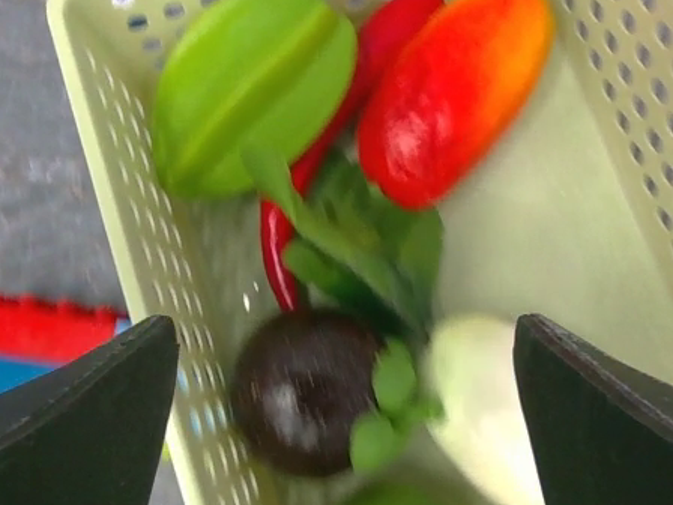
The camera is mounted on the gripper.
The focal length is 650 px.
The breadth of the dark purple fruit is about 5 centimetres.
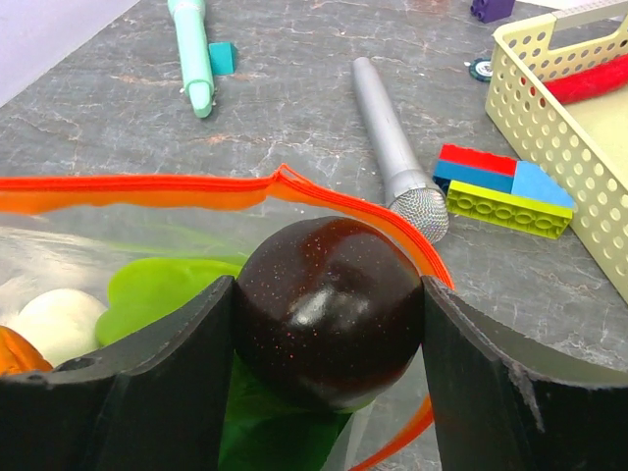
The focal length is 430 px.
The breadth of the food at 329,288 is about 6 centimetres.
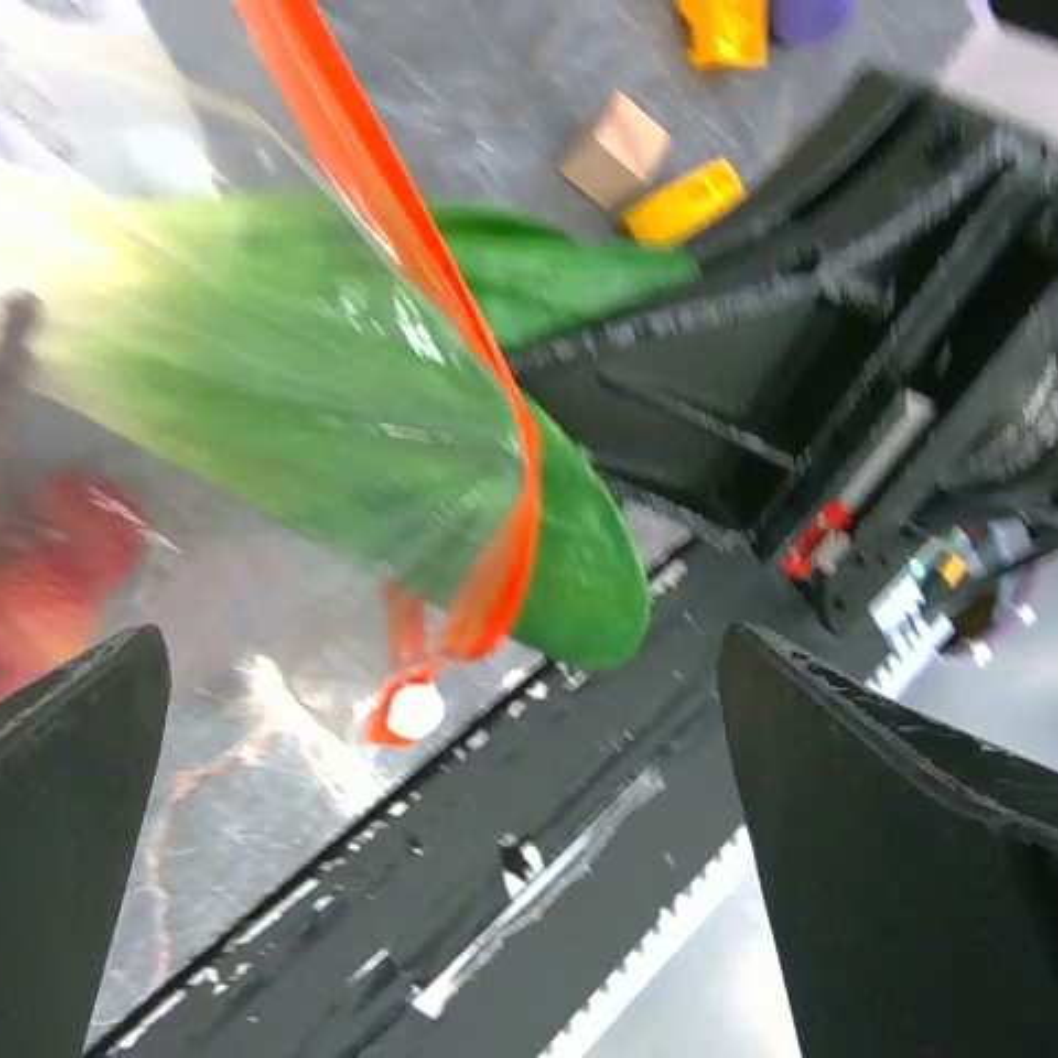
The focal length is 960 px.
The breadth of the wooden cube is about 3 centimetres.
